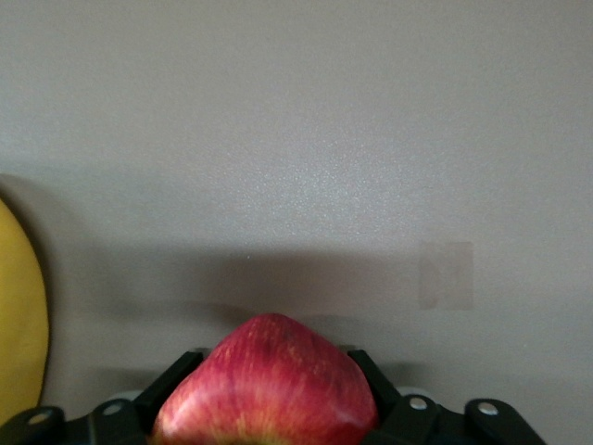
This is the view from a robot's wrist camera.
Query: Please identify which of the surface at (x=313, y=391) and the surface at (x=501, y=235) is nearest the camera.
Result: Pretty sure it's the surface at (x=313, y=391).
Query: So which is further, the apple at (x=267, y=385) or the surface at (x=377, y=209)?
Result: The surface at (x=377, y=209) is farther.
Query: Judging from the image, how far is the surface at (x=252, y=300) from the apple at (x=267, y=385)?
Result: 0.050 m or so.
